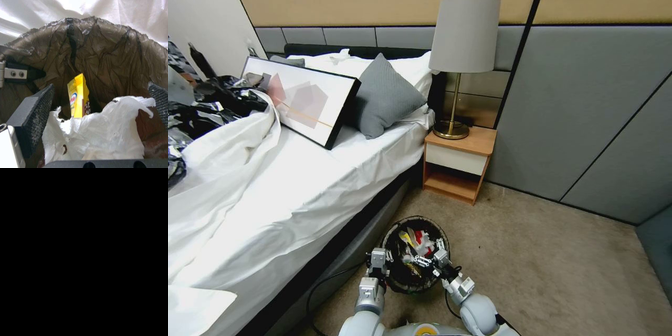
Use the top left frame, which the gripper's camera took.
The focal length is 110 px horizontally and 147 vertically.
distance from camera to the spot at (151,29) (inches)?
20.5 in
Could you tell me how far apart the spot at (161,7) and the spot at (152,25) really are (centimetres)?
7.1 cm
